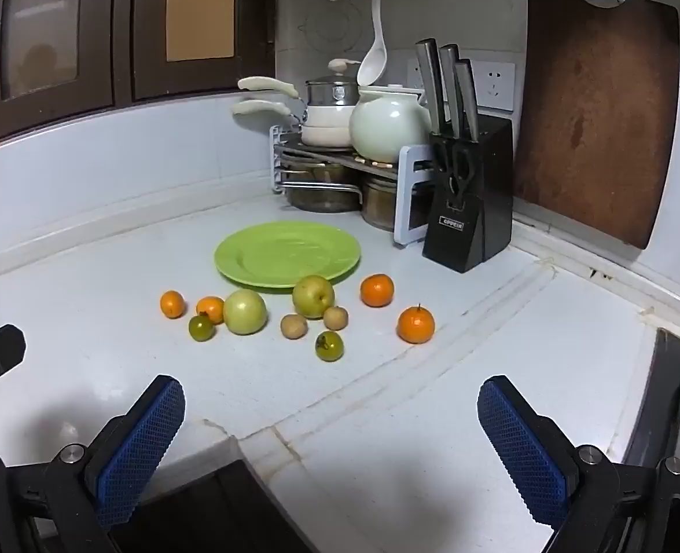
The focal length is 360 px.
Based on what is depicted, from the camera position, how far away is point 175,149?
662 mm

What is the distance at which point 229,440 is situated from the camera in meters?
0.27

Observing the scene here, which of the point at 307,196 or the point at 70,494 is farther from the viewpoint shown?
the point at 307,196

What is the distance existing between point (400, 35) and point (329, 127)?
28.2cm

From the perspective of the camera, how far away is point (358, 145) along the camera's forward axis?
0.58 meters

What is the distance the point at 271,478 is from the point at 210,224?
0.54m

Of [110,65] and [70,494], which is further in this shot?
[110,65]

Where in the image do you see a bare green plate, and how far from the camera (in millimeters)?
(287, 255), 550 millimeters

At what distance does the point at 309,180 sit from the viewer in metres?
0.69

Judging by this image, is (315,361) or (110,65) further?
(110,65)

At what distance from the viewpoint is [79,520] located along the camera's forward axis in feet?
0.14

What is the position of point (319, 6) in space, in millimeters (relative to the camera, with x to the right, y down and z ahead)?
(-44, -615, 643)

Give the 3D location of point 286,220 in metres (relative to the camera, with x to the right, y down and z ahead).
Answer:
(-0.106, -0.110, 0.693)

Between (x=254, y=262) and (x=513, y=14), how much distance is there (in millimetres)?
615

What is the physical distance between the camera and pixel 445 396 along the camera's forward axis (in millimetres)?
311

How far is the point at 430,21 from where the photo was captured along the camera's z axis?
0.58 m

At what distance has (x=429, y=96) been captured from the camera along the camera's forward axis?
1.403 ft

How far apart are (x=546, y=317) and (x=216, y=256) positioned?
475mm
